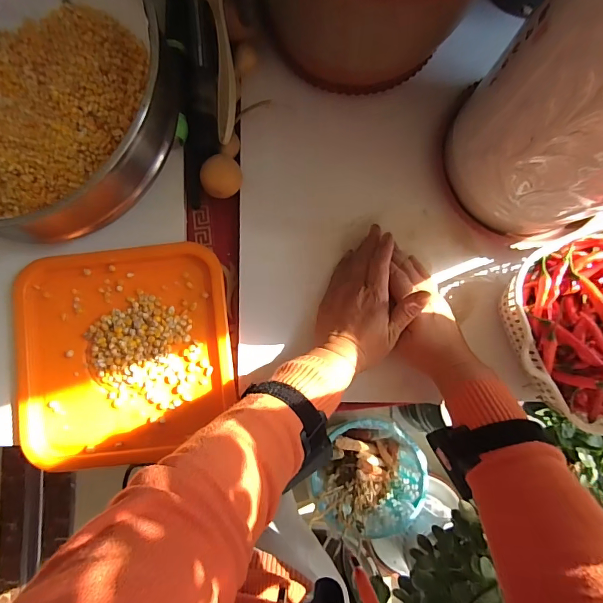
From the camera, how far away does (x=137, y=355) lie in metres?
0.42

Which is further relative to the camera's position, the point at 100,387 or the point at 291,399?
the point at 100,387

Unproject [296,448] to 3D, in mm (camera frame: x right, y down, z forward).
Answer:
(-6, 121, 319)

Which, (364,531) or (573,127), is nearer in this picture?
(573,127)

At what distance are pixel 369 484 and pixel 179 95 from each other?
0.97 metres

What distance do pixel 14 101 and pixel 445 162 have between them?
50.7 cm

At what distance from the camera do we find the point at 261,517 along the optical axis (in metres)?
0.27

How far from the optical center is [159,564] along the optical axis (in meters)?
0.18

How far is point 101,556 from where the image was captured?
0.578 ft

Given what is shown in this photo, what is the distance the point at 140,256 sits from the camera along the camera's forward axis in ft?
1.46

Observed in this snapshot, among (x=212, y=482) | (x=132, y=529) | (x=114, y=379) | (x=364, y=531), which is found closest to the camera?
(x=132, y=529)

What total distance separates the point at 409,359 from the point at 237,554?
0.26 metres

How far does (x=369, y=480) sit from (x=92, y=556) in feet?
3.15

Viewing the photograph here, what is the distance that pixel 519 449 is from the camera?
0.34 meters

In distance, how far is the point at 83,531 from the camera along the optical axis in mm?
200

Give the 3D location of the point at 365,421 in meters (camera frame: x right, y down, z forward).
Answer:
(0.155, 0.307, 1.015)

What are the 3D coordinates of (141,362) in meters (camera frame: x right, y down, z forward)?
(-0.180, 0.069, 0.422)

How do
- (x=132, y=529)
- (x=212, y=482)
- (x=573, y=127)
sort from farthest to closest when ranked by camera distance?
(x=573, y=127)
(x=212, y=482)
(x=132, y=529)

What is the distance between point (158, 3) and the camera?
47.0 centimetres

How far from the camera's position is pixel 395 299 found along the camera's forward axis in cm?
42.7

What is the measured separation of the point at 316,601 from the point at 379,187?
43.1 cm

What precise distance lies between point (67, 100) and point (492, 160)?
1.460 ft

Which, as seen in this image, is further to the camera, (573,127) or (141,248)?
(141,248)
